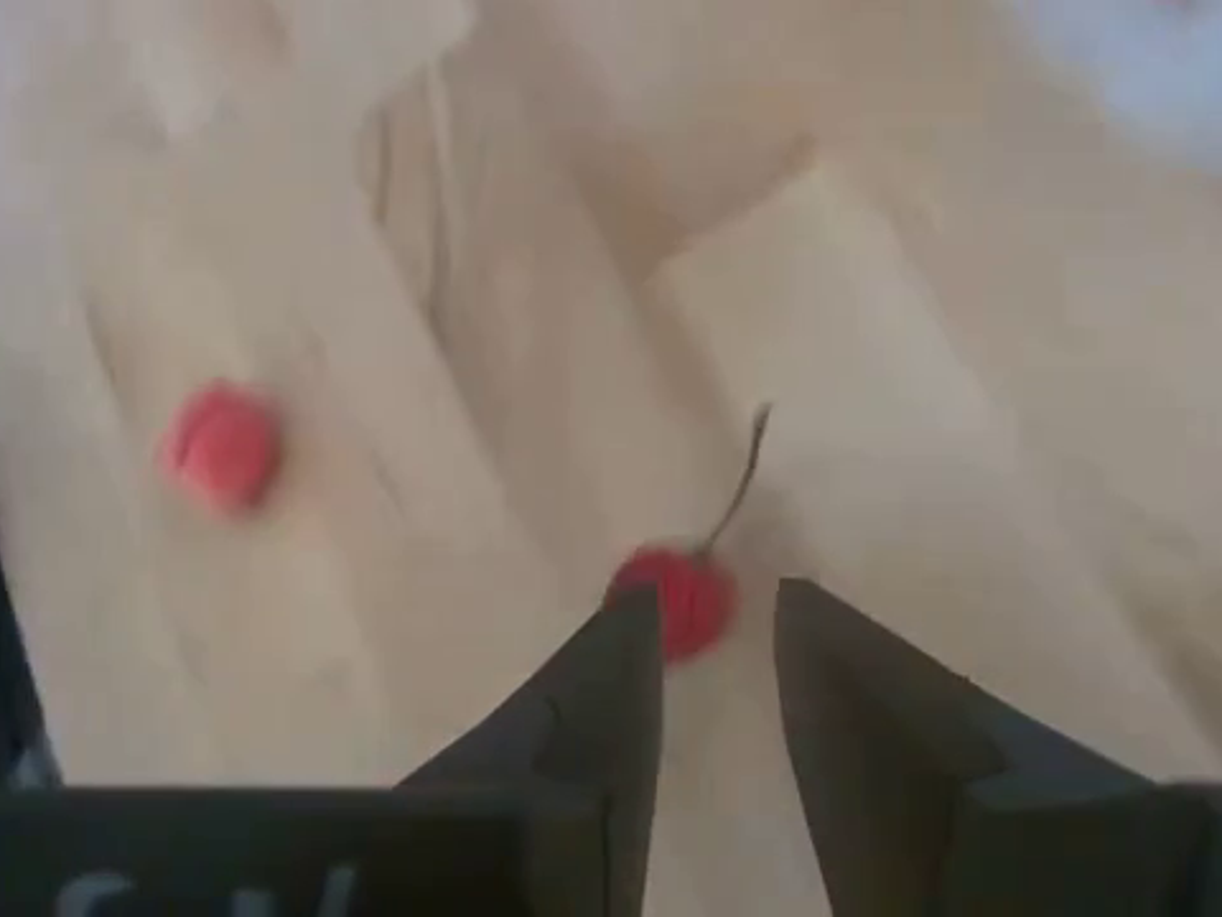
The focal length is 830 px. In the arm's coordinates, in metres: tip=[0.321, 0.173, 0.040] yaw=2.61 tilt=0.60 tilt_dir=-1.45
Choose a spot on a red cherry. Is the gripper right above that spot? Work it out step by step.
Red cherry: pixel (693, 584)
Where the gripper would land: (811, 589)
Error right in the picture ≈ -0.020 m
Error up in the picture ≈ 0.001 m
Picture right, in the arm's axes = (cos(yaw), sin(yaw)) = (cos(2.61), sin(2.61)) = (-0.862, 0.507)
Picture up, in the arm's axes = (-sin(yaw), cos(yaw)) = (-0.507, -0.862)
Move = error right * picture right + error up * picture up = -0.020 * (-0.862, 0.507) + 0.001 * (-0.507, -0.862) = (0.017, -0.011) m
New position = tip + move = (0.321, 0.173) + (0.017, -0.011) = (0.338, 0.162) m
Distance to move = sqrt(0.017^2 + (-0.011)^2) = 0.02025 m
Lined up (within 0.02 m)? 0.02025 >= 0.02, so no
